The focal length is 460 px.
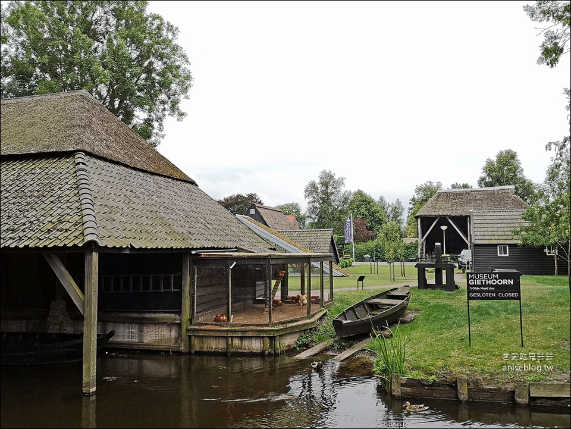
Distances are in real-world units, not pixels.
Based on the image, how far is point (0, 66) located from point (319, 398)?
2416cm

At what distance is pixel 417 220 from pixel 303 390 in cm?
2879

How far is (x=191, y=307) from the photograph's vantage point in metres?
13.2

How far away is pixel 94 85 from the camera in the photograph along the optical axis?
2347 centimetres

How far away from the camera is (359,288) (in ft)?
75.5

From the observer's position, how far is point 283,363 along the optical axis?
12023mm

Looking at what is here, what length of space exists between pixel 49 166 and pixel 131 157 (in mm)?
3494

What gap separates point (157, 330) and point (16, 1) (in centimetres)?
2005

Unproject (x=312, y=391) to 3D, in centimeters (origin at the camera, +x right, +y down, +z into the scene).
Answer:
(57, 370, 975)

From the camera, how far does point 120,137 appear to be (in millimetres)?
16094

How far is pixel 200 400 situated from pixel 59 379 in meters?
3.72

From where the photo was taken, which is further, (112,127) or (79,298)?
(112,127)

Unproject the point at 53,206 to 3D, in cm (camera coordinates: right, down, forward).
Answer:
(-531, -19, 1065)

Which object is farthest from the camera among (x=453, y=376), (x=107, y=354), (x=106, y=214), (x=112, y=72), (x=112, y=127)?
(x=112, y=72)

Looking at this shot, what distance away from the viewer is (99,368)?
11602 mm

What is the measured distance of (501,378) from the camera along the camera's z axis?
29.2 ft

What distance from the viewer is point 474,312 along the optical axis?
552 inches

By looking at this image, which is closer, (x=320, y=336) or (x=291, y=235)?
(x=320, y=336)

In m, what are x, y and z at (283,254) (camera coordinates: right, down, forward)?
(-0.06, 1.17, 13.70)

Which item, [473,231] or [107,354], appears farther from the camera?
[473,231]

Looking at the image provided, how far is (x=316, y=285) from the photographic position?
2433 cm

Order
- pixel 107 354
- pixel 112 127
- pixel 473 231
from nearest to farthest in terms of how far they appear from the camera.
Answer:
pixel 107 354 → pixel 112 127 → pixel 473 231

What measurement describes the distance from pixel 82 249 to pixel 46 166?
4.55m
